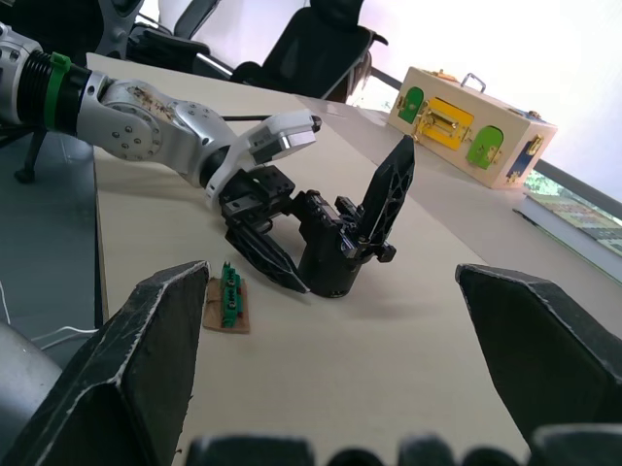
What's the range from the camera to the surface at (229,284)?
254 millimeters

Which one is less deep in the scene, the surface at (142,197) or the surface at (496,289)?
The surface at (496,289)

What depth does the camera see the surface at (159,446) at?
67 millimeters

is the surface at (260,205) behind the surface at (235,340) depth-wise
Yep

